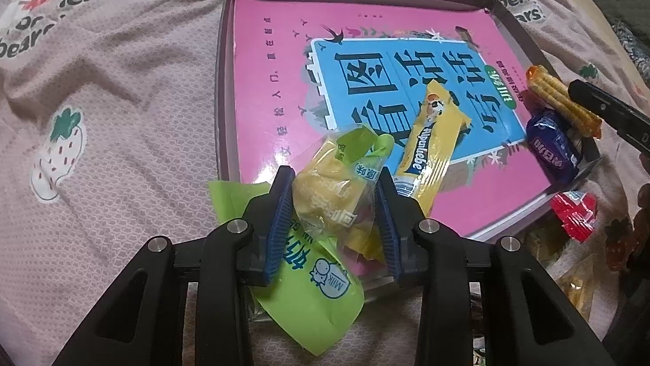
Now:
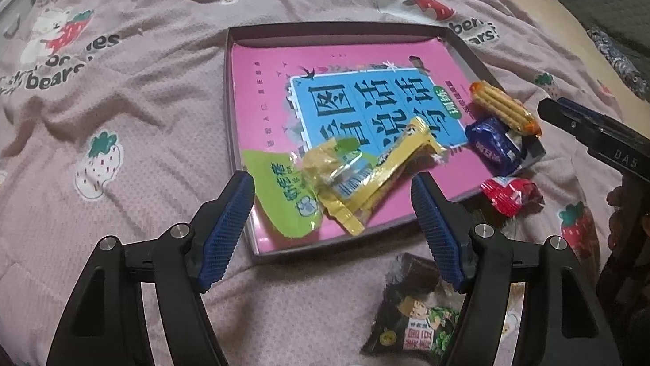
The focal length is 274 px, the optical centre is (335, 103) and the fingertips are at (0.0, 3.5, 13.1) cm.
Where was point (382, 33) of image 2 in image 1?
out of view
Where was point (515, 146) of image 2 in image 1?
[576, 149]
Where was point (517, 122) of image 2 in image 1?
[579, 120]
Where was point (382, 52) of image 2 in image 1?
[424, 18]
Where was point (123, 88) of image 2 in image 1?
[90, 51]
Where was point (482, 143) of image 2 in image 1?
[542, 143]
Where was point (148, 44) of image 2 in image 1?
out of view
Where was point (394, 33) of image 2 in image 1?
out of view
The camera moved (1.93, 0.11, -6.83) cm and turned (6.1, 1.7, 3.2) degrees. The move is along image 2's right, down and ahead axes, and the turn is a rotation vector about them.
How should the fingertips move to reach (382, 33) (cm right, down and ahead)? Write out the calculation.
Same point in image 1: out of view, so can't triangulate
Estimated depth ~ 34.0 cm
Right of the camera ~ 6.2 cm
Down from the camera ~ -9.0 cm
From the fingertips = (right, down, depth) - fingertips = (6.2, -9.0, 34.0) - (0.0, 3.5, 13.1) = (6.2, -12.5, 20.9) cm
Between the fingers? no
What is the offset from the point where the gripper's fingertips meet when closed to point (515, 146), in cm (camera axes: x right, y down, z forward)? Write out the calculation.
Same point in image 1: (576, 149)
Lens distortion: too large to triangulate
Estimated depth ~ 23.3 cm
Right of the camera ~ 18.4 cm
Down from the camera ~ 4.3 cm
From the fingertips = (right, down, depth) - fingertips = (18.4, 4.3, 23.3) - (0.0, 3.5, 13.1) = (18.4, 0.8, 10.2) cm
Between the fingers? no
